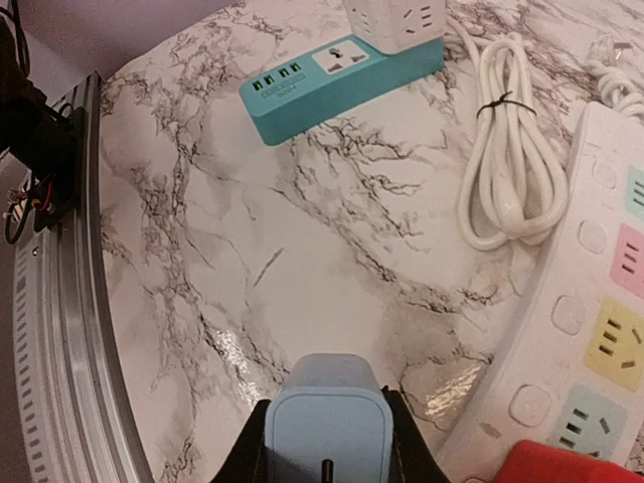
Input: Find the depth of the surface at [58, 361].
A) 42cm B) 84cm C) 21cm
Output: C
Input: I need the actual distance from the surface at [58, 361] to the surface at [567, 49], not the on-screen one.
A) 147cm B) 50cm C) 86cm
Output: B
Input: Tell me the distance from the viewpoint to the surface at [484, 462].
A) 20cm B) 10cm
Output: B
Input: Has the surface at [567, 49] got more than 54cm of space between it and the camera?
A) Yes B) No
Output: B
Input: In the actual world, the surface at [356, 287] is how far from the surface at [538, 440]?
A) 12cm B) 25cm
Output: A
Input: quick q: the surface at [585, 326] farther from cam than the surface at [323, 63]?
A) Yes B) No
Output: B
Input: What's the z-distance of the surface at [538, 440] from the camera?
A) 5cm B) 10cm C) 1cm D) 2cm
Output: B
Input: distance from camera to the surface at [356, 287]?
A) 6cm B) 13cm C) 9cm D) 18cm
Output: D
